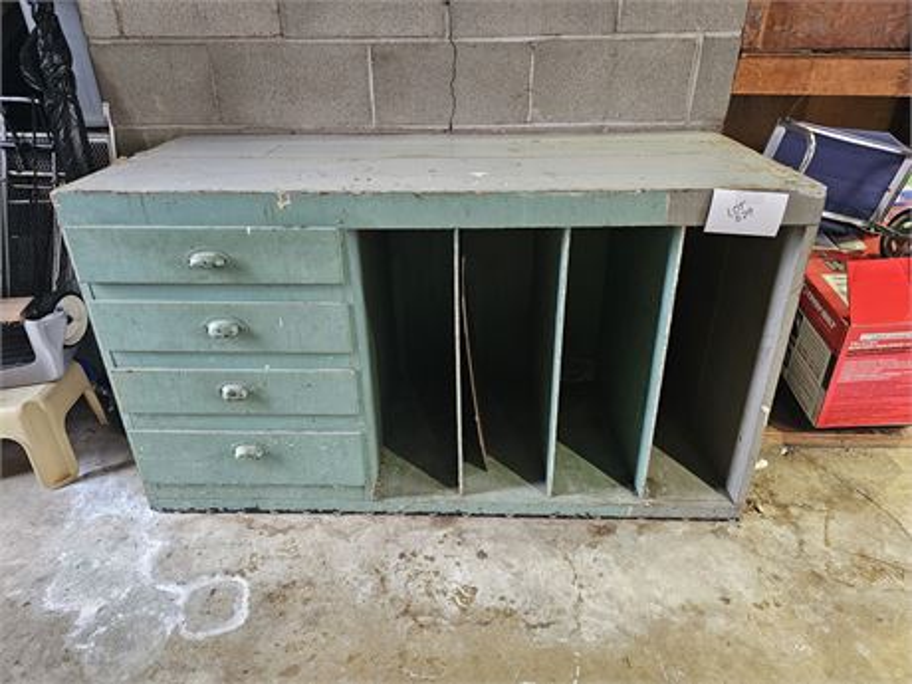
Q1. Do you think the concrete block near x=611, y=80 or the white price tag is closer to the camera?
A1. The white price tag

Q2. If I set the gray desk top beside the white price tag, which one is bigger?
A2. The gray desk top

